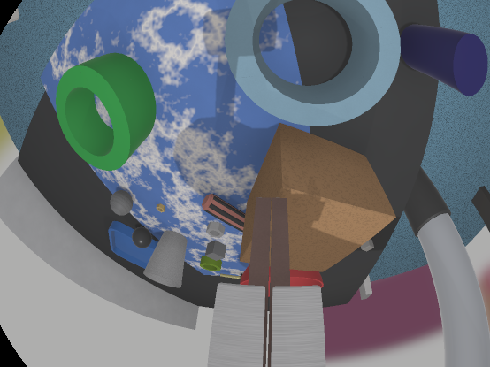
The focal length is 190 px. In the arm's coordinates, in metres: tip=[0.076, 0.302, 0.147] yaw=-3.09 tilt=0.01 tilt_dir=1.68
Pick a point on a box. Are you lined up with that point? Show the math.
Box: at (318, 199)
Spot straight below the gripper: (273, 133)
Gap right in the picture ≈ 0.030 m
Gap up in the picture ≈ 0.002 m
Picture right, in the arm's axes = (cos(yaw), sin(yaw)) = (cos(-3.09), sin(-3.09)) = (-0.999, -0.052)
Picture up, in the arm's axes = (-sin(yaw), cos(yaw)) = (0.052, -0.999)
Move = gap right × picture right + gap up × picture up = 0.030 × (-0.999, -0.052) + 0.002 × (0.052, -0.999) = (-0.030, -0.004) m
Goal = tip + move = (0.076, 0.302) + (-0.030, -0.004) = (0.046, 0.298) m
Distance to move = √((-0.030)² + (-0.004)²) = 0.030 m
Lined up (within 0.02 m)? 0.030 ≥ 0.02, so no
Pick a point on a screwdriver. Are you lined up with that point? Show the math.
Screwdriver: at (224, 211)
Spot straight below the gripper: (273, 133)
Gap right in the picture ≈ -0.059 m
Gap up in the picture ≈ -0.098 m
Picture right, in the arm's axes = (cos(yaw), sin(yaw)) = (cos(-3.09), sin(-3.09)) = (-0.999, -0.052)
Picture up, in the arm's axes = (-sin(yaw), cos(yaw)) = (0.052, -0.999)
Move = gap right × picture right + gap up × picture up = -0.059 × (-0.999, -0.052) + (-0.098) × (0.052, -0.999) = (0.054, 0.101) m
Goal = tip + move = (0.076, 0.302) + (0.054, 0.101) = (0.130, 0.403) m
Distance to move = √(0.054² + 0.101²) = 0.115 m
Lined up (within 0.02 m)? 0.115 ≥ 0.02, so no
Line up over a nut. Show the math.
Nut: at (215, 226)
Spot straight below the gripper: (273, 133)
Gap right in the picture ≈ -0.085 m
Gap up in the picture ≈ -0.153 m
Picture right, in the arm's axes = (cos(yaw), sin(yaw)) = (cos(-3.09), sin(-3.09)) = (-0.999, -0.052)
Picture up, in the arm's axes = (-sin(yaw), cos(yaw)) = (0.052, -0.999)
Move = gap right × picture right + gap up × picture up = -0.085 × (-0.999, -0.052) + (-0.153) × (0.052, -0.999) = (0.077, 0.157) m
Goal = tip + move = (0.076, 0.302) + (0.077, 0.157) = (0.153, 0.459) m
Distance to move = √(0.077² + 0.157²) = 0.175 m
Already lined up (within 0.02 m)? 0.175 ≥ 0.02, so no
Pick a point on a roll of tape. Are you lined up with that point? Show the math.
Roll of tape: at (362, 64)
Spot straight below the gripper: (273, 133)
Gap right in the picture ≈ 0.062 m
Gap up in the picture ≈ 0.078 m
Picture right, in the arm's axes = (cos(yaw), sin(yaw)) = (cos(-3.09), sin(-3.09)) = (-0.999, -0.052)
Picture up, in the arm's axes = (-sin(yaw), cos(yaw)) = (0.052, -0.999)
Move = gap right × picture right + gap up × picture up = 0.062 × (-0.999, -0.052) + 0.078 × (0.052, -0.999) = (-0.058, -0.081) m
Goal = tip + move = (0.076, 0.302) + (-0.058, -0.081) = (0.018, 0.221) m
Distance to move = √((-0.058)² + (-0.081)²) = 0.100 m
Lined up (within 0.02 m)? 0.100 ≥ 0.02, so no
